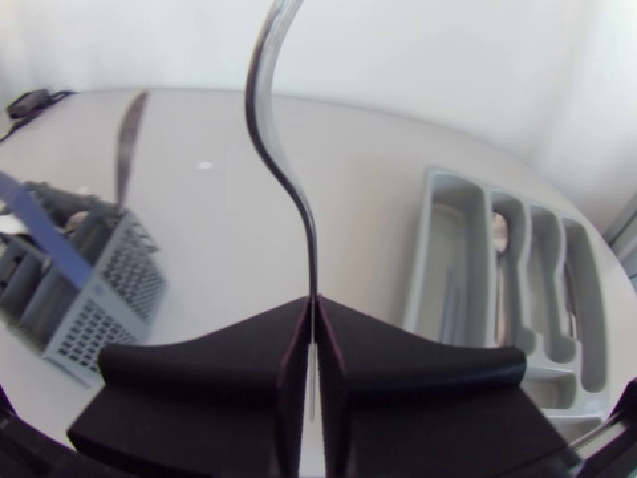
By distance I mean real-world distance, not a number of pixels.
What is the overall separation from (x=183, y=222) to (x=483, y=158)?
0.526 meters

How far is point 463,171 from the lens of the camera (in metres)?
0.467

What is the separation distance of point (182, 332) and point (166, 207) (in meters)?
0.189

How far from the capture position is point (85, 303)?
0.174m

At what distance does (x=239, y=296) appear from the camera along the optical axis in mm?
309

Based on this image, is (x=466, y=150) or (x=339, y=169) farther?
(x=466, y=150)

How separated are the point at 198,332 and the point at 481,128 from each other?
0.636 meters

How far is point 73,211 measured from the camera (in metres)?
0.237

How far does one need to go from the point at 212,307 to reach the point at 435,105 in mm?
551

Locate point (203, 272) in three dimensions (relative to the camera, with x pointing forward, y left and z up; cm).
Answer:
(32.4, 13.0, -3.9)

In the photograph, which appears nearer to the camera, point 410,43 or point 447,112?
point 410,43

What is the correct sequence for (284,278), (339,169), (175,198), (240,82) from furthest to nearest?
(240,82) > (339,169) > (175,198) > (284,278)

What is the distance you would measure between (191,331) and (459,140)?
1.850 feet

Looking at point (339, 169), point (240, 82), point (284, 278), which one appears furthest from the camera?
point (240, 82)

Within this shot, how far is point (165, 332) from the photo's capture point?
0.906ft

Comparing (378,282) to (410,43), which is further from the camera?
(410,43)

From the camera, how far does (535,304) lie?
30.7 centimetres

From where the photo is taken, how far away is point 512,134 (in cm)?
53.3

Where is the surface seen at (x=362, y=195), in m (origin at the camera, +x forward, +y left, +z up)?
(0.415, -0.062, 0.060)

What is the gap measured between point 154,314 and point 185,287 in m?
0.047

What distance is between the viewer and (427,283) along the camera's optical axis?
1.078ft

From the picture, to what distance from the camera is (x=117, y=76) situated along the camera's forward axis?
632 mm

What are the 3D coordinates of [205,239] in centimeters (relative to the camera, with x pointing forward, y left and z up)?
(35.4, 14.0, -0.2)
